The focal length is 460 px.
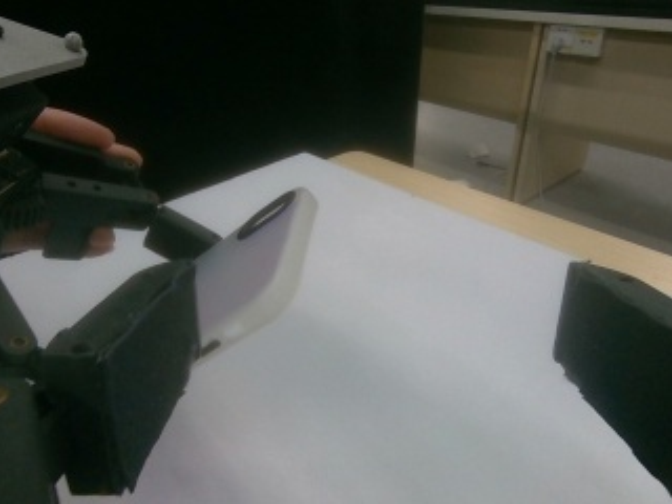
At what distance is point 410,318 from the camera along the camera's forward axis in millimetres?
351

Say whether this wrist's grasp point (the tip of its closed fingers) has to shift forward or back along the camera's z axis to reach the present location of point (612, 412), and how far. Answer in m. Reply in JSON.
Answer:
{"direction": "back", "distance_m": 0.031}

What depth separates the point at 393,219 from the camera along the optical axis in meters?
0.477

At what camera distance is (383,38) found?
4.698ft

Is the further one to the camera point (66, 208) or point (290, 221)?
point (66, 208)

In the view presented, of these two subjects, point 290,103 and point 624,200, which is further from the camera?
point 624,200

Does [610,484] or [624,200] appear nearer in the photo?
[610,484]

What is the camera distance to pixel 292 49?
4.607 ft

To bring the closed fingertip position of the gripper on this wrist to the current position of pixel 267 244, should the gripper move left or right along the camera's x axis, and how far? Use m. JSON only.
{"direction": "left", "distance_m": 0.034}

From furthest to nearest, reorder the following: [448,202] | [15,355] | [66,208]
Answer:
[448,202], [66,208], [15,355]

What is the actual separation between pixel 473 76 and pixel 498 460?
69.20 inches

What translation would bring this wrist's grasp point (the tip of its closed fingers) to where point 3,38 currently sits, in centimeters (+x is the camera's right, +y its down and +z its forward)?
(-11.7, -7.6, 3.4)

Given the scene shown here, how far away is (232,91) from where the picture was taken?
50.72 inches

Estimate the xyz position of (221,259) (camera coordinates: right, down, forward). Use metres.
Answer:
(-0.048, 0.003, 0.192)

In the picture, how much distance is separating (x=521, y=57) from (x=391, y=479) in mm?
1690

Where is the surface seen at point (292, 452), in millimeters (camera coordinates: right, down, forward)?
(-24, 114, 259)

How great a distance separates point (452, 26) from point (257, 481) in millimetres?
1841

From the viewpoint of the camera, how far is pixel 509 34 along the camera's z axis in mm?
1585

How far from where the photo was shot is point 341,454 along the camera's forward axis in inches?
10.10

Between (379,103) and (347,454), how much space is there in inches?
56.77

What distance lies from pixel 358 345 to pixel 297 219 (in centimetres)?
17.9

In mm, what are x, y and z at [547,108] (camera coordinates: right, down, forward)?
(751, -512, 1618)

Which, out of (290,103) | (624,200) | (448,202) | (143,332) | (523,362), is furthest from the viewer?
(624,200)

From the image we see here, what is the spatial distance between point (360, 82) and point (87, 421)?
160.6 cm

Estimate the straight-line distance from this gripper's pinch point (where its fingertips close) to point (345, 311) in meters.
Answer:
0.249

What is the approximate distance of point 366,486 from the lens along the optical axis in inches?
9.47

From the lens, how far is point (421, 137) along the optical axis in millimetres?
2573
